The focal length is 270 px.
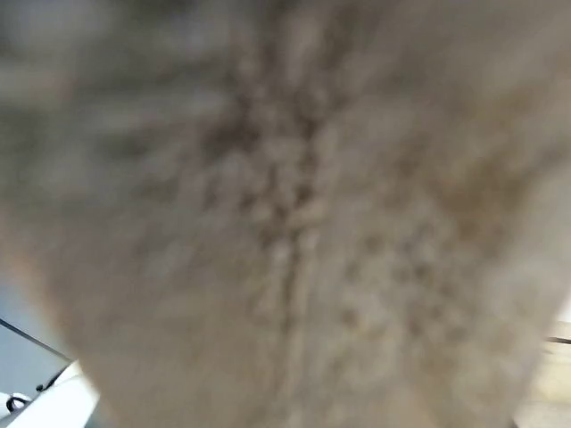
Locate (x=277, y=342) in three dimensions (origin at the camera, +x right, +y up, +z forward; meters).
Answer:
(-0.004, -0.028, 0.065)

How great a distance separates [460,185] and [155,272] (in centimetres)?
7.8

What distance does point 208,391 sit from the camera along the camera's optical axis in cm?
6.2

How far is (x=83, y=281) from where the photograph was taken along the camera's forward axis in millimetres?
51

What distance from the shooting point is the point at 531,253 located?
0.07 meters

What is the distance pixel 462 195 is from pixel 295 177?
0.04 metres

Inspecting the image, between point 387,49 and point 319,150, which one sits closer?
point 387,49

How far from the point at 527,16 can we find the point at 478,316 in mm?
71

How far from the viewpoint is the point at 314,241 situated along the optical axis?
0.206 ft

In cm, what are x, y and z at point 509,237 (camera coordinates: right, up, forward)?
(5.3, -0.2, 6.8)

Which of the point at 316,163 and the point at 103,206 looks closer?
the point at 103,206

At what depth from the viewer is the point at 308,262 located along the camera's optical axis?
0.209ft

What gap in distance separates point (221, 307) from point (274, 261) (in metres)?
0.02

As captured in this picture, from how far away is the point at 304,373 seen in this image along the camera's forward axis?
0.07 metres

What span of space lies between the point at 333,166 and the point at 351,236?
2.8 centimetres

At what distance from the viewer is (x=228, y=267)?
0.06 m

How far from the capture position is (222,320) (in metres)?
0.06

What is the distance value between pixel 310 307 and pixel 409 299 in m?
0.03

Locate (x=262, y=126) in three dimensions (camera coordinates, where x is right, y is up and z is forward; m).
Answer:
(-0.010, 0.031, 0.082)

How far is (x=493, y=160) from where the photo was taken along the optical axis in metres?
0.07

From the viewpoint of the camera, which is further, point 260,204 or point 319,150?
point 319,150
